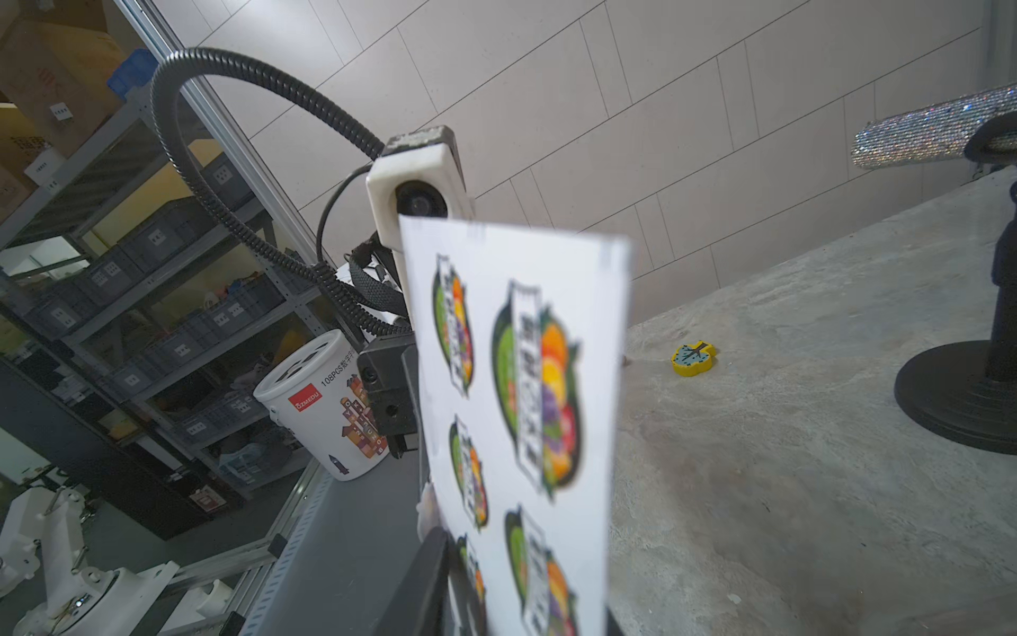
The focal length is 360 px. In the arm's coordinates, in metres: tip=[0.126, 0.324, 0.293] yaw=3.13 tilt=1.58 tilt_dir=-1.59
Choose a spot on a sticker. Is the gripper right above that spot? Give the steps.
Sticker: pixel (446, 290)
Where the gripper would land: (495, 541)
Error right in the image: about 0.019 m, after correcting for the viewing angle (in raw pixels, the point is left of the landing spot)
Error up in the image: about 0.005 m
Image right, in the arm's axes = (cos(yaw), sin(yaw)) = (cos(3.13), sin(3.13)) = (-1.000, 0.012)
Image up, in the arm's axes = (-sin(yaw), cos(yaw)) = (-0.012, -1.000)
Move = error right * image right + error up * image up = 0.019 * (-1.000, 0.012) + 0.005 * (-0.012, -1.000) = (-0.019, -0.005) m
Goal = tip + move = (0.126, 0.324) + (-0.019, -0.005) = (0.107, 0.319) m
Length of the move = sqrt((-0.019)^2 + (-0.005)^2) = 0.01965 m
Lined up (within 0.02 m)? 0.01965 < 0.02, so yes
